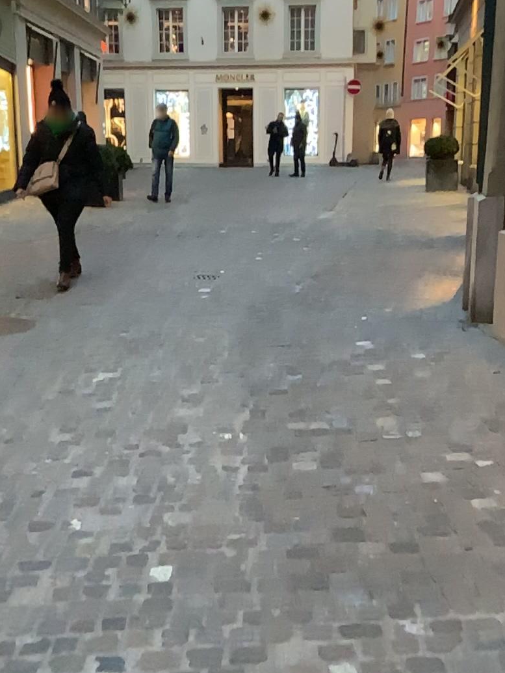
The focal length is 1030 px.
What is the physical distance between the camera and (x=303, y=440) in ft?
13.9

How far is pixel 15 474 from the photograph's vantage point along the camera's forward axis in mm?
3928

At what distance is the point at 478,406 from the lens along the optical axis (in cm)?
459

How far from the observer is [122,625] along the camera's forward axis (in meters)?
2.68

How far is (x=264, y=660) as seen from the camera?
2484 mm

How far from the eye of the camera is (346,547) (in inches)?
124

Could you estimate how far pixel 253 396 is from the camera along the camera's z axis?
4.89 m

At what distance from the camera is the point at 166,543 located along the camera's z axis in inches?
127
